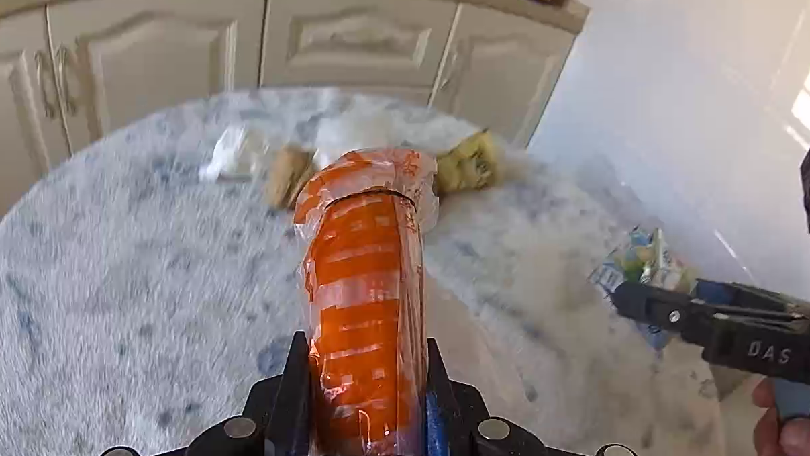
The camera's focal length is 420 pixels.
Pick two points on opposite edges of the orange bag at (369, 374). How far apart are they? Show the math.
Physical size ≈ 2.9 cm
Endpoints: (311, 375), (426, 374)
Size in pixels = √((426 − 311)² + (375 − 374)²) = 115 px
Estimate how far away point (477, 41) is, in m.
0.852
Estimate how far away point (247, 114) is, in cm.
36.5
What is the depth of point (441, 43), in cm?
82.8
